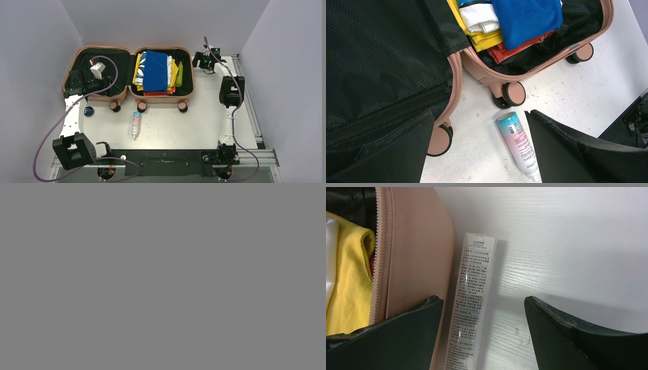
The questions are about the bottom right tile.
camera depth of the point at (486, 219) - 7.6 in
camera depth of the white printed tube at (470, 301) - 6.7 in
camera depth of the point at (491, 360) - 7.5 in
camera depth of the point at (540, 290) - 6.7 in
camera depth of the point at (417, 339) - 3.9 in
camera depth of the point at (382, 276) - 3.8 in
